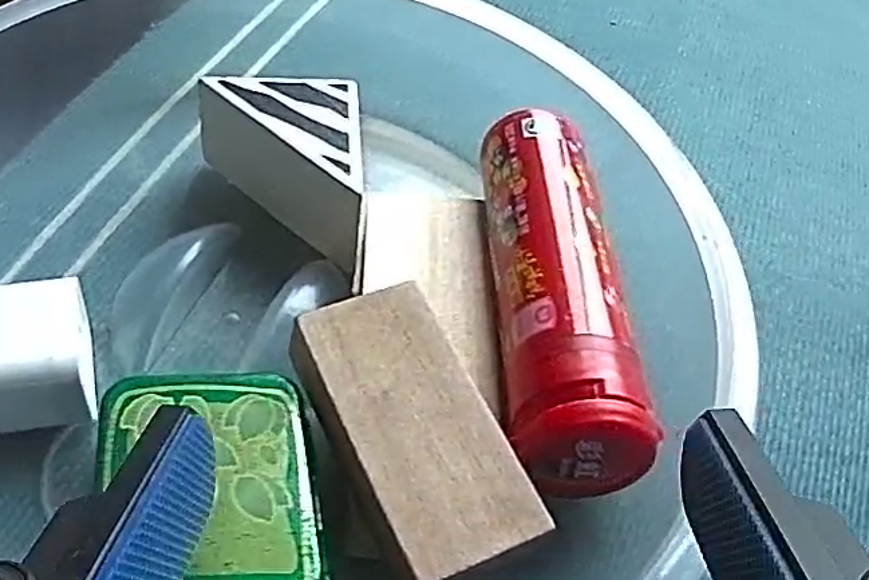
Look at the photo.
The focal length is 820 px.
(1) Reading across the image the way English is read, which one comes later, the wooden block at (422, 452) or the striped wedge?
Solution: the wooden block
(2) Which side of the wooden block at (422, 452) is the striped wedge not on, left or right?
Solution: right
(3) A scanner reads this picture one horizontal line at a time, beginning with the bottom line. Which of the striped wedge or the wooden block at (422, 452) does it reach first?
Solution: the wooden block
